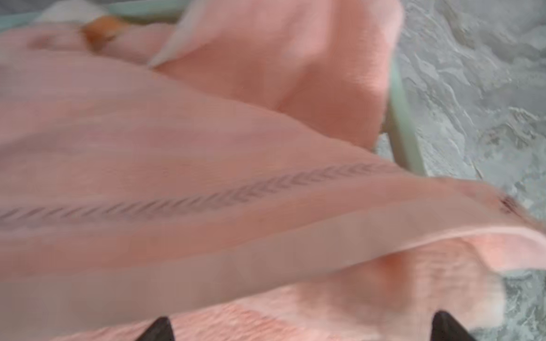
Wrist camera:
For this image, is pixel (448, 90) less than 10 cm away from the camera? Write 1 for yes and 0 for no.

0

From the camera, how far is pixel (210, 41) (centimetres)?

I'd estimate 17.0 cm.

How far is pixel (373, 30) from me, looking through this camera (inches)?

It's 6.6 in away.

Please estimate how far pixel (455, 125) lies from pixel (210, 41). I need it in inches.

Estimated: 9.6 in.

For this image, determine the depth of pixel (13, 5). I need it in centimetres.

23.6 cm.

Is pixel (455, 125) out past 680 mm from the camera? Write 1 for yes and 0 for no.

0

